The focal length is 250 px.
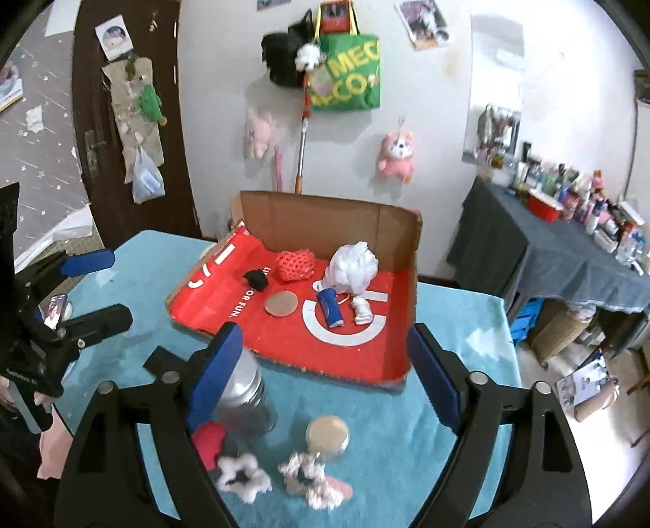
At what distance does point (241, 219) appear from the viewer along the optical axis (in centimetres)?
50.7

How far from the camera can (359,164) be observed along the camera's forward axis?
1.242 meters

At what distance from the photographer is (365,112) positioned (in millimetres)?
1073

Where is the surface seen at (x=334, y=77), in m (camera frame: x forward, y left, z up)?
(0.849, -0.049, 0.760)

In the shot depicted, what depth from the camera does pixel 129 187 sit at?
1094 mm

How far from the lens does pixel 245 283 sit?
0.458 m

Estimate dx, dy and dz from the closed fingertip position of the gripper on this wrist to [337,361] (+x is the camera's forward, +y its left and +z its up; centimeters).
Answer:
(19.7, -2.0, -10.5)

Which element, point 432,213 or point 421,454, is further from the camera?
point 432,213

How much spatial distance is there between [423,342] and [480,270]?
99.0cm

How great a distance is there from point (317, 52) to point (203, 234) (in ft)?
5.254

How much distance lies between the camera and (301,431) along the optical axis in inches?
9.71

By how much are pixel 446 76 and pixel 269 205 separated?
108.1cm

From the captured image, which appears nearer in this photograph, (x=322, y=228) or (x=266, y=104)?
(x=322, y=228)

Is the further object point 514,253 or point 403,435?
point 514,253

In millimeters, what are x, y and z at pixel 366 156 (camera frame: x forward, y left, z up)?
(1206, -226, 529)

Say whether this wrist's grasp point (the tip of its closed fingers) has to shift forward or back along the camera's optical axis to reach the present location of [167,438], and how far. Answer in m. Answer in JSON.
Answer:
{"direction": "back", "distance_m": 0.086}

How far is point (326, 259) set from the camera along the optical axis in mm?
514

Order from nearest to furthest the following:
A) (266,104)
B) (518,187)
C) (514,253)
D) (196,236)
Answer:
(514,253)
(518,187)
(266,104)
(196,236)

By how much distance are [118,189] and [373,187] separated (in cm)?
144.6

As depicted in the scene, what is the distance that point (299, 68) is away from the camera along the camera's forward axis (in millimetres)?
822

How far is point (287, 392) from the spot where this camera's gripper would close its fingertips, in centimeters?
21.6

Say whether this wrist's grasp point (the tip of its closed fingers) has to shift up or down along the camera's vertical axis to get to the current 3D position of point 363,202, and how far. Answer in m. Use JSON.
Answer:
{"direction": "up", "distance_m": 0.134}

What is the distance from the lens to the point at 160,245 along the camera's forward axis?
0.575 metres

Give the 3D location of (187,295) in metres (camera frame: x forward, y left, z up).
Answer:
(0.374, 0.226, -0.061)

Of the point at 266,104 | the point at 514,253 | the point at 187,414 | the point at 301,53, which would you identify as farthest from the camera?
the point at 266,104

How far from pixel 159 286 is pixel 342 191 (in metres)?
1.108

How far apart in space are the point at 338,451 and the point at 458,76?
136.8 centimetres
